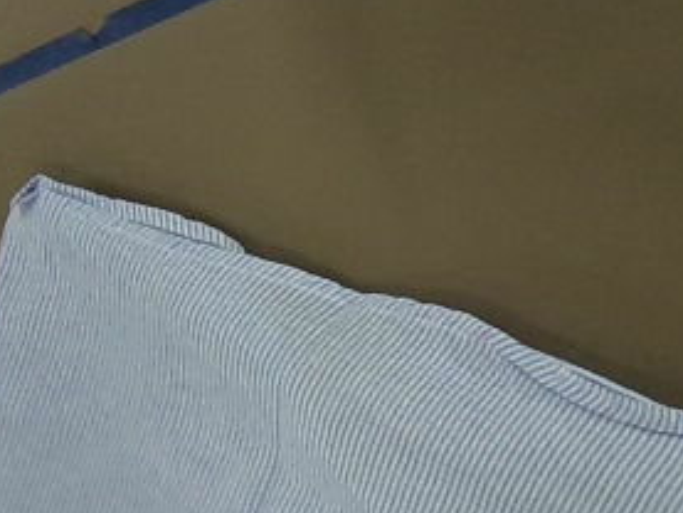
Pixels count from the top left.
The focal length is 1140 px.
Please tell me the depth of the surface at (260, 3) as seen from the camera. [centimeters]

About 39.1 centimeters

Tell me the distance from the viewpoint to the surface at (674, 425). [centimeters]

About 32.9 centimeters

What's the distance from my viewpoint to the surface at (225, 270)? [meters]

About 0.395 meters

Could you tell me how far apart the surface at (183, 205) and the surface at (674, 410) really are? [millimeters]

About 188 millimeters

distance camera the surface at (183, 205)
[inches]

About 16.4 inches

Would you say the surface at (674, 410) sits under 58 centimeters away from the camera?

Yes

